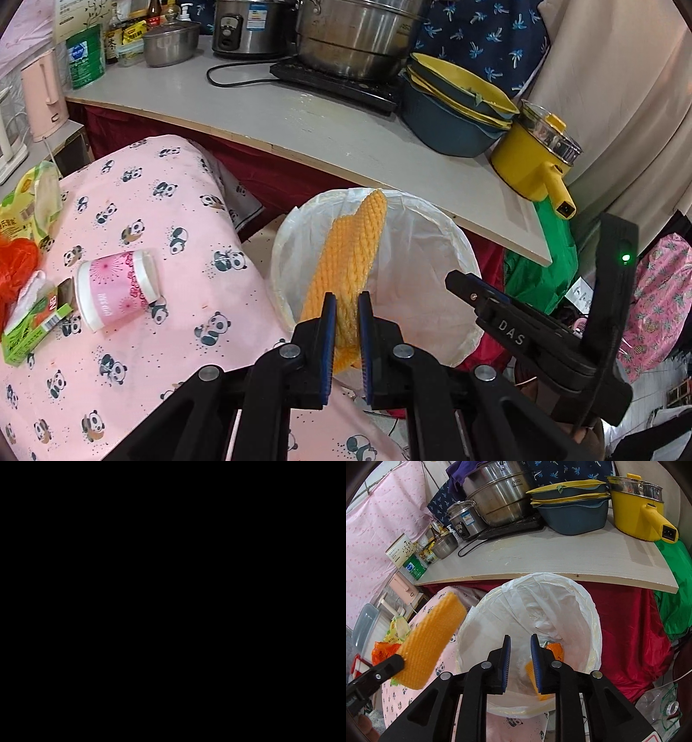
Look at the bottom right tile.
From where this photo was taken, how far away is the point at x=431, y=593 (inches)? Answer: approximately 33.3 inches
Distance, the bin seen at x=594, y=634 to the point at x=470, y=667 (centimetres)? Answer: approximately 21.5 centimetres
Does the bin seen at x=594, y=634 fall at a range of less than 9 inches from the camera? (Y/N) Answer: Y
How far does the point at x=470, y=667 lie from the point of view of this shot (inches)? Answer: approximately 8.6 inches
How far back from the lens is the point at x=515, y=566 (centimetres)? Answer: approximately 29.7 centimetres
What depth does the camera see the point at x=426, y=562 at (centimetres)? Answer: approximately 88.4 centimetres
